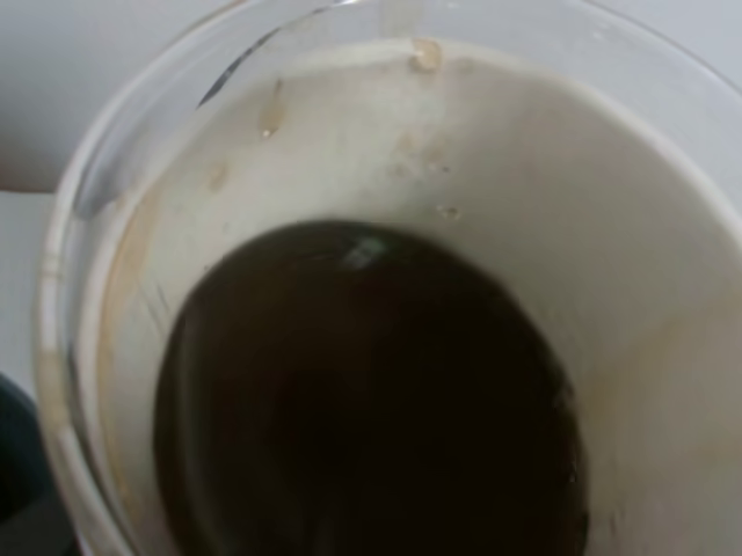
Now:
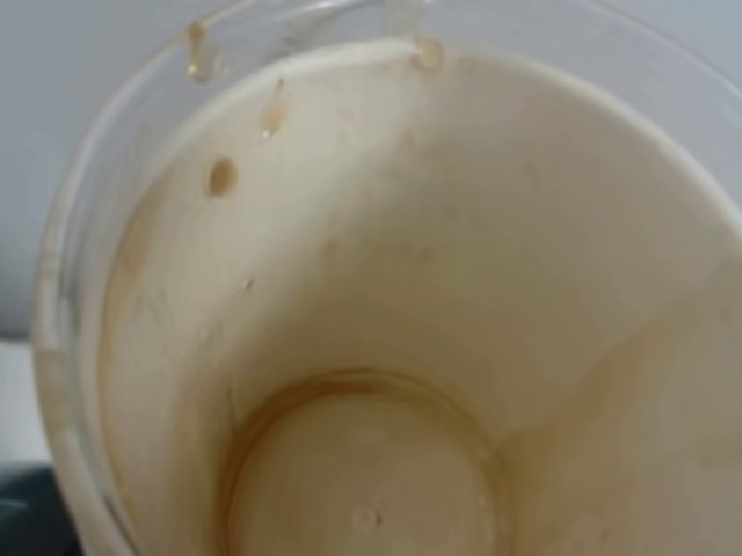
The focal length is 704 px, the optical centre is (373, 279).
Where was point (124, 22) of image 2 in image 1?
out of view
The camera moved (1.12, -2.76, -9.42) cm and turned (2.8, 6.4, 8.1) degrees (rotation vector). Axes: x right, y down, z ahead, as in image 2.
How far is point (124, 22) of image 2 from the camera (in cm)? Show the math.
Same point in image 1: out of view, so can't triangulate
Depth by eye ≈ 26.0 cm
